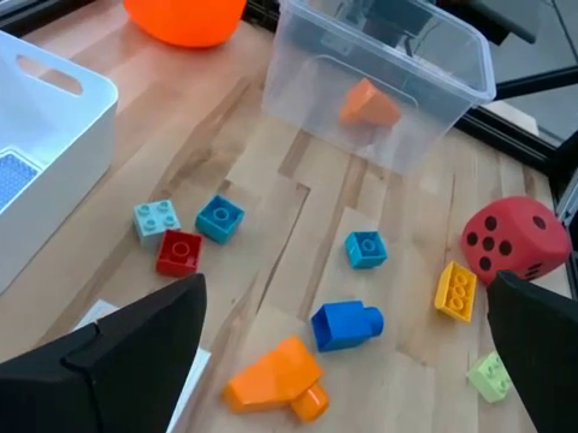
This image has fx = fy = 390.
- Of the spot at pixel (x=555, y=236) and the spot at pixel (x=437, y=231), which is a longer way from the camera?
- the spot at pixel (x=437, y=231)
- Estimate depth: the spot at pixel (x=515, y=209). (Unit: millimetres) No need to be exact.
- 409 millimetres
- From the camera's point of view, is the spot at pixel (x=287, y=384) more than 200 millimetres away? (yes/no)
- yes
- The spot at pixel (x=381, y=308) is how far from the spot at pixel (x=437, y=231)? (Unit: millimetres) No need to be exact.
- 148 millimetres
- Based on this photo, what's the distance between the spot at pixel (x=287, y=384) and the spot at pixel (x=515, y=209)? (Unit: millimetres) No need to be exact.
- 308 millimetres
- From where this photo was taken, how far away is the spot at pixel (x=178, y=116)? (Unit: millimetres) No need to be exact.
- 447 millimetres
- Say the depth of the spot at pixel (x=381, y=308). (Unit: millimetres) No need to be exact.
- 378 millimetres
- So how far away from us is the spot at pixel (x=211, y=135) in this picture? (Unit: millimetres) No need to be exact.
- 446 millimetres
